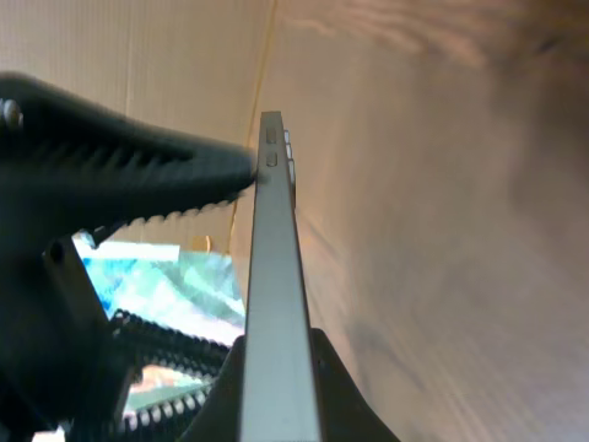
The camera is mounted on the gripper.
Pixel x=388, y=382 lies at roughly 279 millimeters from the camera.
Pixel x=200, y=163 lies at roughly 86 millimeters from the camera.
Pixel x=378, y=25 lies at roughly 328 millimeters from the camera.
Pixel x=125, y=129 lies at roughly 92 millimeters from the camera.
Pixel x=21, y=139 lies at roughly 96 millimeters from the camera.
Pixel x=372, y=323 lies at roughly 305 millimeters from the camera.
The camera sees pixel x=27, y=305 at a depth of 119 millimeters.
